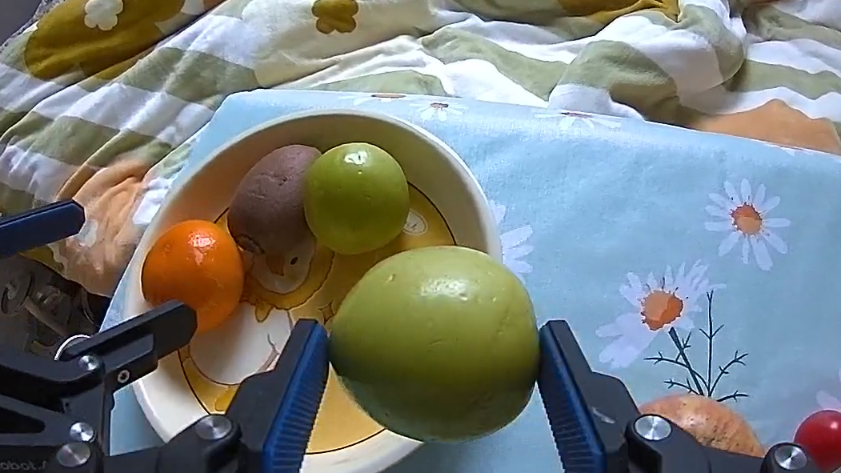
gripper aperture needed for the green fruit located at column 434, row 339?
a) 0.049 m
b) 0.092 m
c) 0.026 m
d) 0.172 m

a

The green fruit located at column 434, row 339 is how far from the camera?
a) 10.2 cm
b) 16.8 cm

a

